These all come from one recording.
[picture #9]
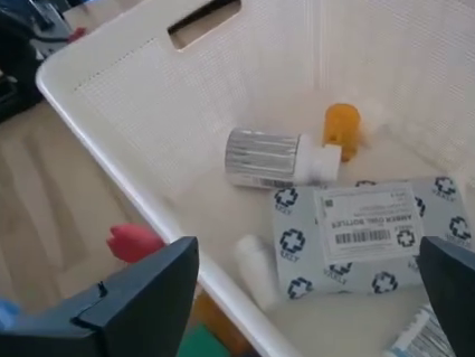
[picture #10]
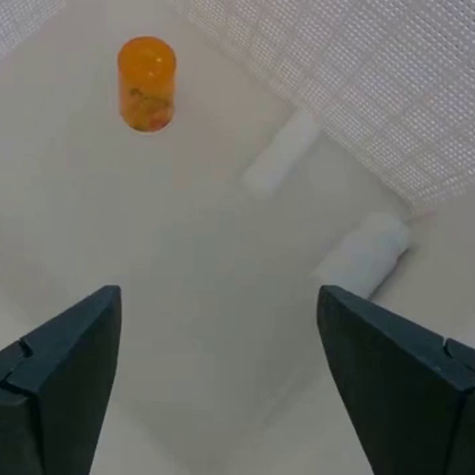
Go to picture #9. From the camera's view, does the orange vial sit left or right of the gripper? Right.
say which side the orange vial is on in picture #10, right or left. Left.
